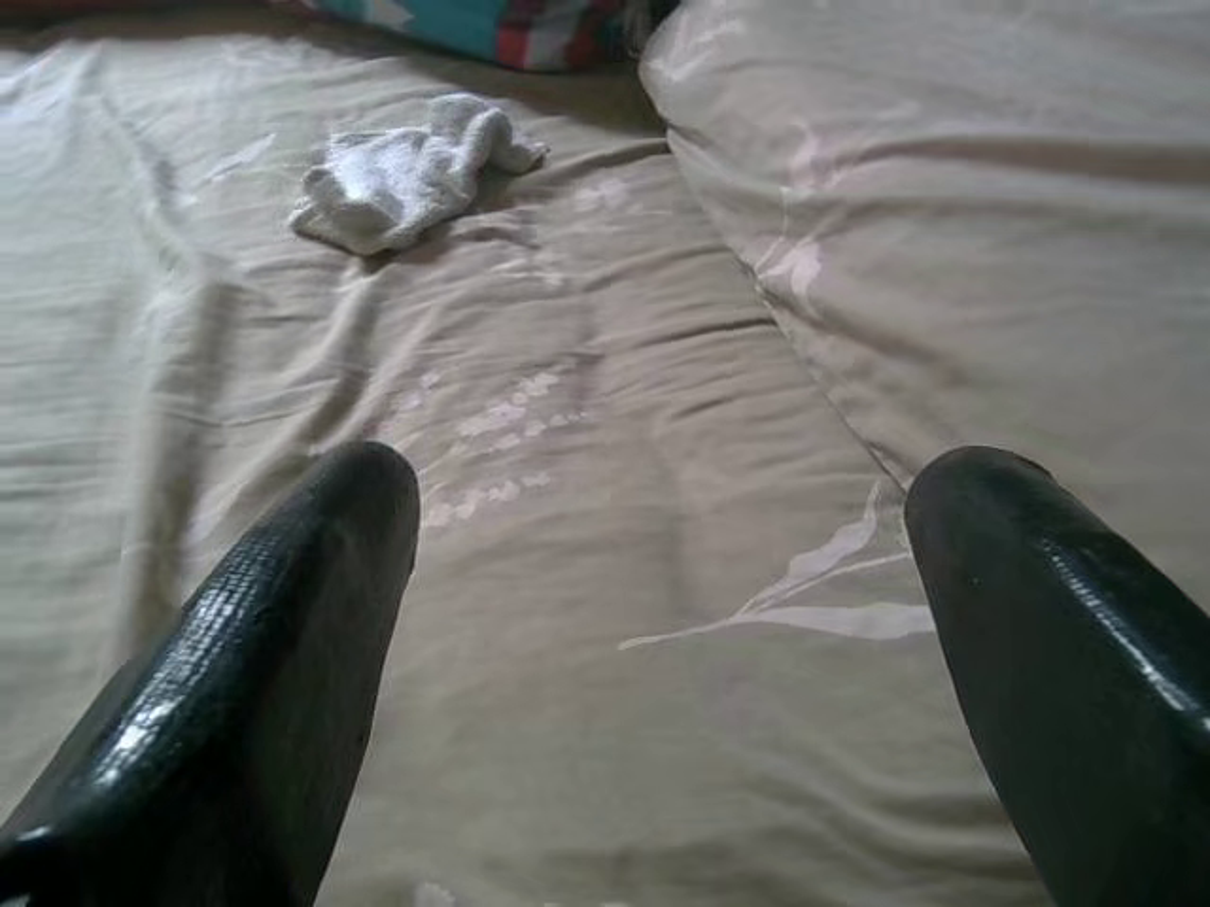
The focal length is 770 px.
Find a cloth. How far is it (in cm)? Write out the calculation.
Location: (396, 171)
Edge pixels: (301, 236), (501, 110)
Apparent size = √((501 − 301)² + (236 − 110)²) = 236 px
Physical size ≈ 18.1 cm
Distance from the camera = focal length × physical size / apparent size = 770 × 18.1 / 236 = 59.1 cm
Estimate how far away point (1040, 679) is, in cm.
7.3
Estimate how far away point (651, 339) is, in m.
0.470
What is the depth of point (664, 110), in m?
0.572
